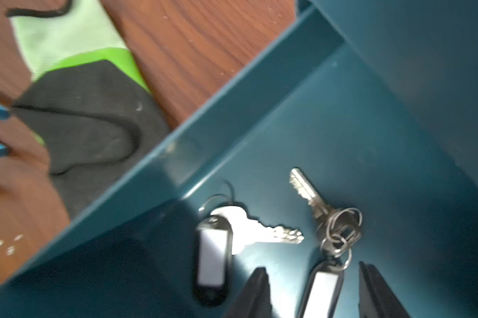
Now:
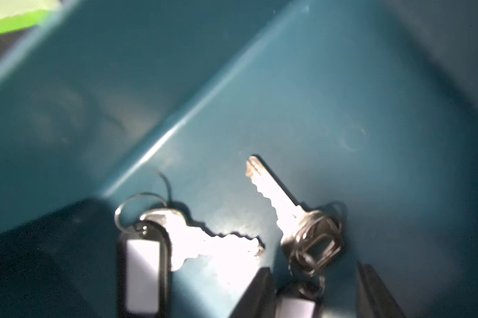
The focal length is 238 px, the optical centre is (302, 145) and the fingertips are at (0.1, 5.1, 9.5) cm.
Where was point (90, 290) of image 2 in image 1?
[168, 268]
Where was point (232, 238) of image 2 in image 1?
[279, 229]
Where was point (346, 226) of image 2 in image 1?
[363, 219]
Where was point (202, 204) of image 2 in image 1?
[257, 203]
